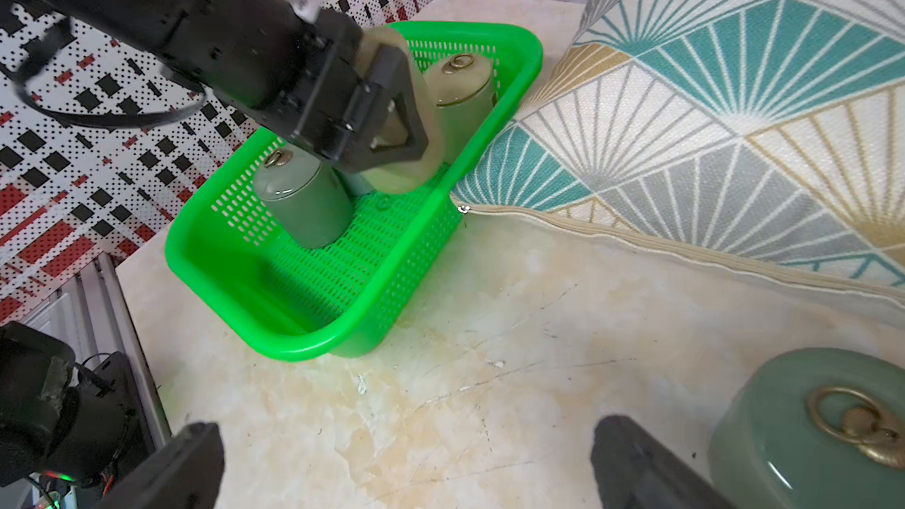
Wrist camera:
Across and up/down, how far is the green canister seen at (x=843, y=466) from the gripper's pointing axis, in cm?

The alignment correction needed for the green canister seen at (x=843, y=466) in the gripper's frame is 17.7 cm right and 6.5 cm down.

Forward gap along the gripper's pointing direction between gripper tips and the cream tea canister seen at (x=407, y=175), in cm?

Still 21.0 cm.

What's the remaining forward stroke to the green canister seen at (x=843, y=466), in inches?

The green canister seen at (x=843, y=466) is 1.6 in ahead.

